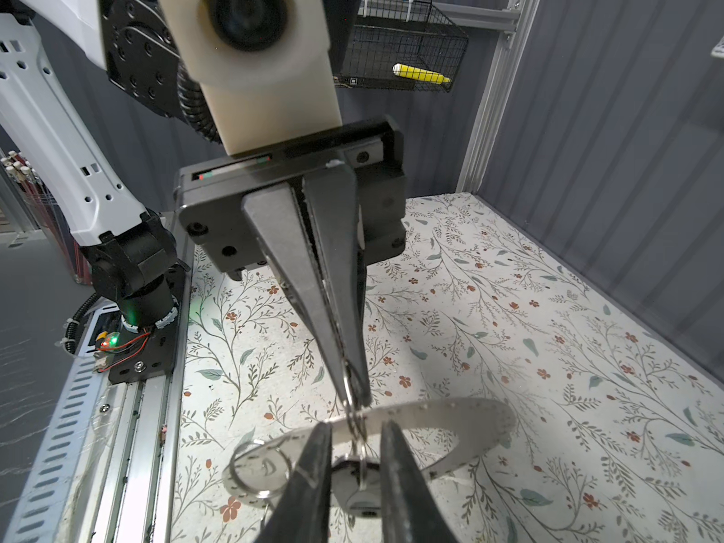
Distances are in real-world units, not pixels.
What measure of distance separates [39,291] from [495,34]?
98.8cm

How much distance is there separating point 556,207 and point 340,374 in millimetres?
744

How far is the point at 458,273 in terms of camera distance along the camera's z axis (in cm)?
58.7

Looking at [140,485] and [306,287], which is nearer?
[306,287]

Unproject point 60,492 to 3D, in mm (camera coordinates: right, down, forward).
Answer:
(-285, 196, 289)

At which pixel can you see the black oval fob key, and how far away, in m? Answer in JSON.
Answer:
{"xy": [356, 489], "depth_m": 0.068}

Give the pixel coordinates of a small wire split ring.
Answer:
[359,435]

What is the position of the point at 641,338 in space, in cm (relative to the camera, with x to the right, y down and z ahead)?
(45.2, 10.1, 49.9)

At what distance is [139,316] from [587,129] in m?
0.822

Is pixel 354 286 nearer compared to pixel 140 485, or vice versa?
pixel 354 286

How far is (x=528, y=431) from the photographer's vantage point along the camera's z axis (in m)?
0.374

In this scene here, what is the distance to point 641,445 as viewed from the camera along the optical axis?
1.223ft

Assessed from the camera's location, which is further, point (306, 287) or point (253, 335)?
point (253, 335)

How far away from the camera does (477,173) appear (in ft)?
2.835

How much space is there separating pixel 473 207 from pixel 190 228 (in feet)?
2.561

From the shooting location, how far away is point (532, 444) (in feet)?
1.187

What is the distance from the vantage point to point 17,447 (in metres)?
0.312

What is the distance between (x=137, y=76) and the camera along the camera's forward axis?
198 mm

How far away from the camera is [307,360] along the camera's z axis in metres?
0.419
